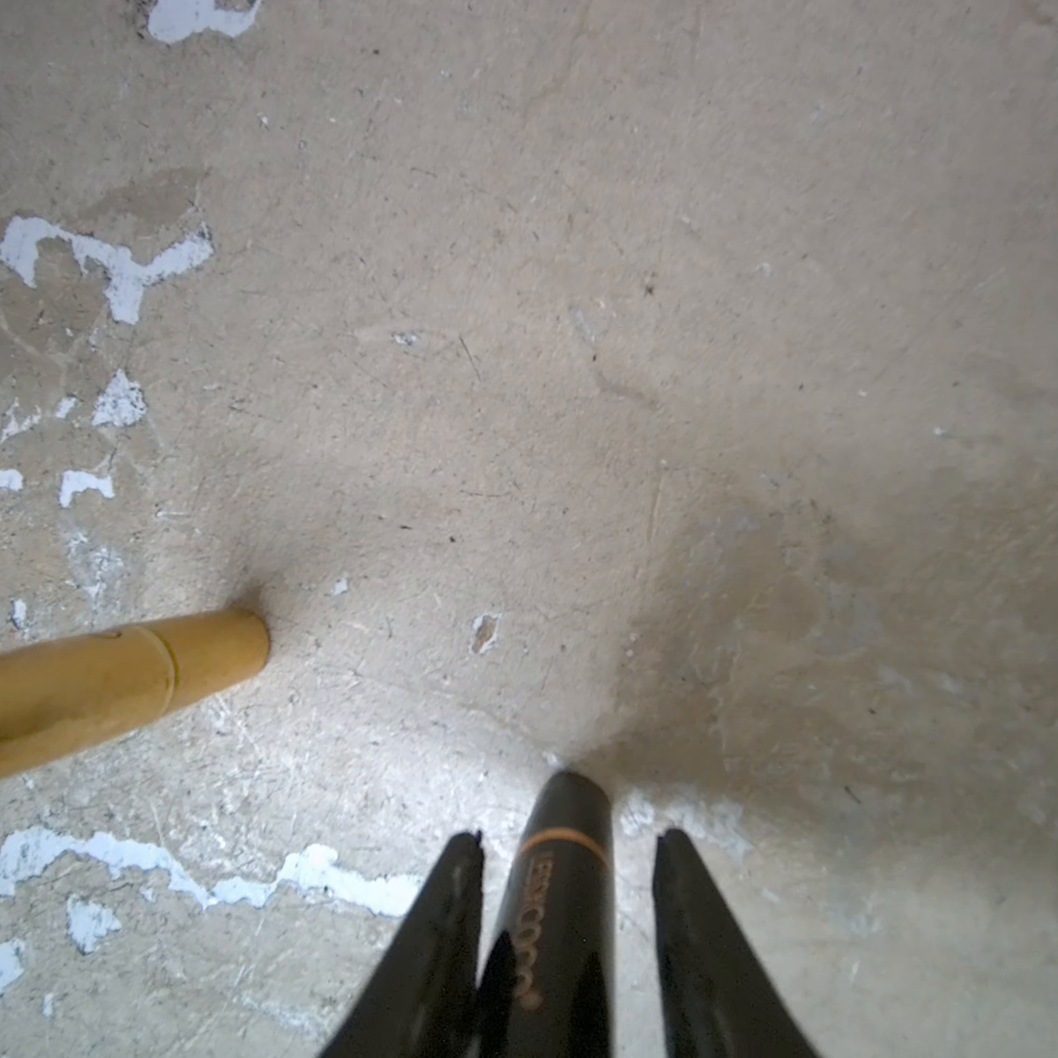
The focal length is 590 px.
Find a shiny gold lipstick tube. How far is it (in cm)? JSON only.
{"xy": [46, 699], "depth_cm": 9.5}
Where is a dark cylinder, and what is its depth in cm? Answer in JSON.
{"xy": [551, 887], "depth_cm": 9.8}
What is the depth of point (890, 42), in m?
0.136
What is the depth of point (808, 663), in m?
0.137
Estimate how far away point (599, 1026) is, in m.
0.076
